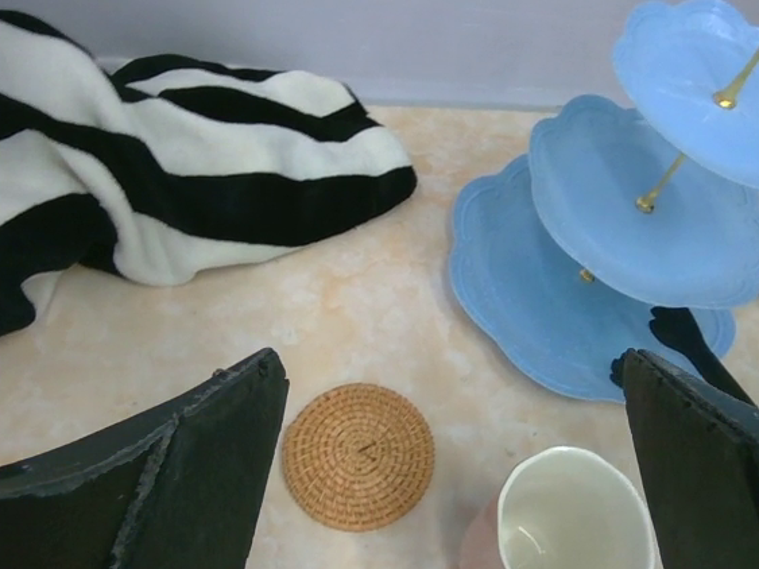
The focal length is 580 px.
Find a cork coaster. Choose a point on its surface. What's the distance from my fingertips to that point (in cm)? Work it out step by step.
Where the fingertips would meet: at (453, 364), depth: about 14.9 cm
Cork coaster: at (357, 463), depth: about 37.9 cm
Ahead = object depth - fingertip depth = 37.9 - 14.9 = 23.0 cm
Right of the fingertips: about -6.2 cm
Down from the fingertips: about 9.4 cm
Straight-line distance = sqrt(ahead^2 + right^2 + down^2) = sqrt(23.0^2 + (-6.2)^2 + 9.4^2) = 25.6 cm
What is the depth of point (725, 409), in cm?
10.2
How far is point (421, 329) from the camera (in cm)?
45.2
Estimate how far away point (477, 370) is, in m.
0.445
